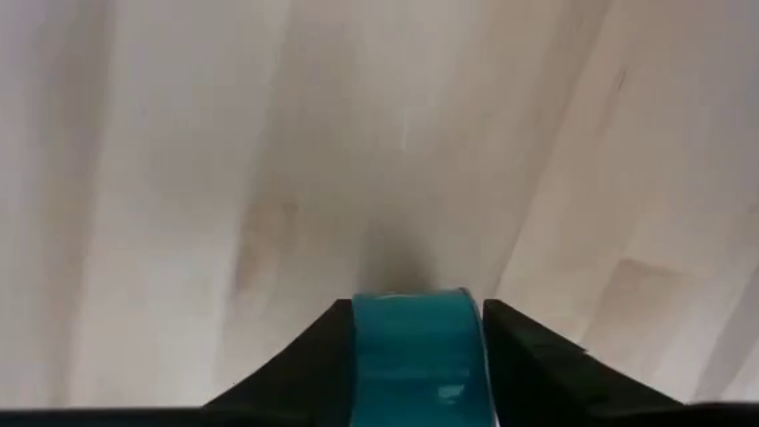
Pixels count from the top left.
> Need the left-right offset of the short teal tin @ (x=410, y=360) wrt the fingertips. In millimeters, please. No need to be exact.
4 mm to the left
> What distance is the short teal tin @ (x=410, y=360) from the camera at, in millimeters? No need to be exact.
91 mm
